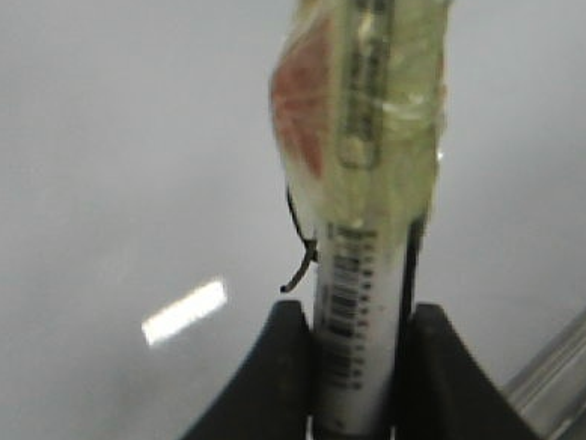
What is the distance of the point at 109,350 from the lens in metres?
0.17

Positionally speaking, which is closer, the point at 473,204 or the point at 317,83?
the point at 317,83

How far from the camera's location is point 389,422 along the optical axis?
109 millimetres

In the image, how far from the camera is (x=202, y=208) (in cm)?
17.9

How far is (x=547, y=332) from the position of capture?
23.4 cm

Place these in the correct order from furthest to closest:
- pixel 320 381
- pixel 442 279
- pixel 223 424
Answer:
1. pixel 442 279
2. pixel 320 381
3. pixel 223 424

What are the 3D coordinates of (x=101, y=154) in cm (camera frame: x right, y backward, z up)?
(-4.2, -16.9, 1.5)

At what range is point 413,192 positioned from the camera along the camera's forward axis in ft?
0.32

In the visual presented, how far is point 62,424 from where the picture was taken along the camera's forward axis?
161 mm

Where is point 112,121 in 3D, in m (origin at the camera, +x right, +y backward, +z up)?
(-0.041, -0.171, 0.022)

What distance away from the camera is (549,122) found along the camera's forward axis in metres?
0.24

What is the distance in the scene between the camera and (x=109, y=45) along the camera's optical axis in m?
0.17

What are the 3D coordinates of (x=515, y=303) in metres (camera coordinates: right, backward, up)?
(0.069, -0.228, -0.026)

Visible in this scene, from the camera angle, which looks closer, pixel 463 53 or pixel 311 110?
pixel 311 110

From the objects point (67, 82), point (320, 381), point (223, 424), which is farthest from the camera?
point (67, 82)

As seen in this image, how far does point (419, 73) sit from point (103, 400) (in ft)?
0.35

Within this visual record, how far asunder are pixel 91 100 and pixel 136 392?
64 millimetres

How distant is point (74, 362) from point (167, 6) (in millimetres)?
84

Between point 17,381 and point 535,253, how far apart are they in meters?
0.15

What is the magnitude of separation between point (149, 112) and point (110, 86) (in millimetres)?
10

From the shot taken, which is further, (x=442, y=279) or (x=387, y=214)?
(x=442, y=279)

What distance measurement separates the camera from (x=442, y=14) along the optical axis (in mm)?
92
